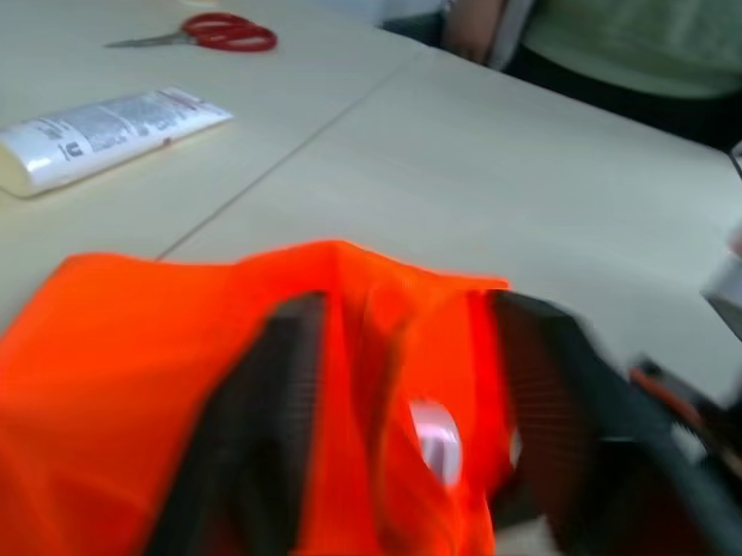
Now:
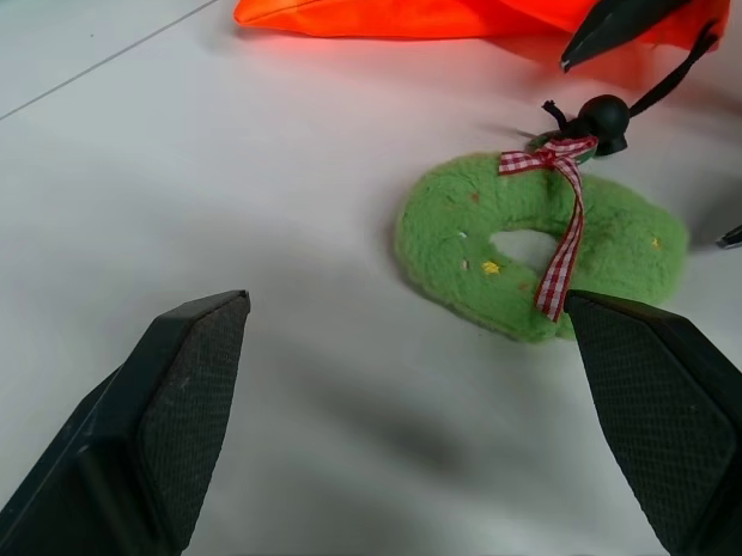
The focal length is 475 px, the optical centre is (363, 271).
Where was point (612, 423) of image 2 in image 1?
on the gripper
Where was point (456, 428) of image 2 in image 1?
out of view
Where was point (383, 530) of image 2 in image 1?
out of view
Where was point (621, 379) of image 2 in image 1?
on the gripper
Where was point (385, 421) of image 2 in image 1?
out of view
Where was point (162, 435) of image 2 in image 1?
on the gripper
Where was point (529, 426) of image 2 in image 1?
out of view
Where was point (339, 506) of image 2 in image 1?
out of view
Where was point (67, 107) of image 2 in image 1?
out of view
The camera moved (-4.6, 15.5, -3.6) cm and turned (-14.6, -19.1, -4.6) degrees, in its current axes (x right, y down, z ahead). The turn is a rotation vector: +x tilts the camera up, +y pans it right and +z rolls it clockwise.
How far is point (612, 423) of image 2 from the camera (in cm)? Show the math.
Match in image 1: it moves with the camera, so can't triangulate
Estimated depth: about 8.5 cm
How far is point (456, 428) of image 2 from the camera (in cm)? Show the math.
Match in image 1: out of view, so can't triangulate
Estimated depth: about 11.6 cm
